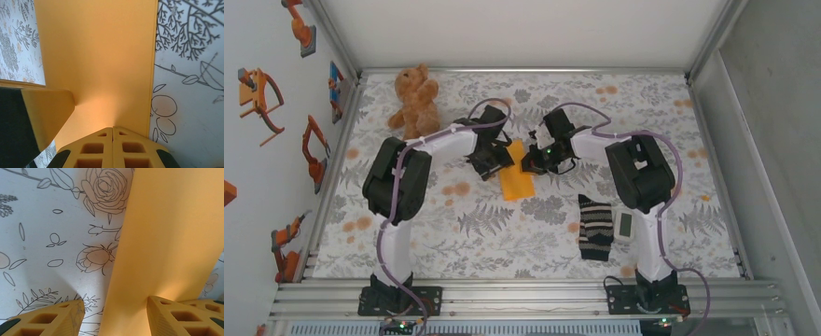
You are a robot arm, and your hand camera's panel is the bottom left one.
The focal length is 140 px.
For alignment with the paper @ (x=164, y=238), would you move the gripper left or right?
Going by the photo, right.
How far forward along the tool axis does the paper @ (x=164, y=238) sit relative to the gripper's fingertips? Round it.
1 centimetre from the fingertips.
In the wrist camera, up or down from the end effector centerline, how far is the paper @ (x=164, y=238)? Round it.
4 centimetres up.
